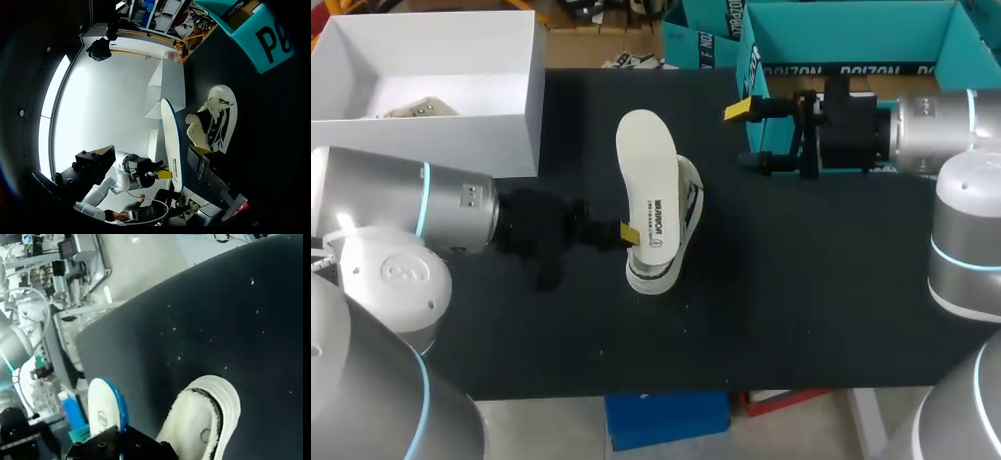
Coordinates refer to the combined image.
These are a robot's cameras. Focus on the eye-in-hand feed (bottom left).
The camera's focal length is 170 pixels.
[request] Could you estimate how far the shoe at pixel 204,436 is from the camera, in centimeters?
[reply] 21.6 cm
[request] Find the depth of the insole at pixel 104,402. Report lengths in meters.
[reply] 0.120 m
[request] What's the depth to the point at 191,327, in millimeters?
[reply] 215 mm
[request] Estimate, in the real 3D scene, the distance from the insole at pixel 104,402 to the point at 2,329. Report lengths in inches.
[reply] 16.2 in
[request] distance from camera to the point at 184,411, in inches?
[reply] 8.4 in
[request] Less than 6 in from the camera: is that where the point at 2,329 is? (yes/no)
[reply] No
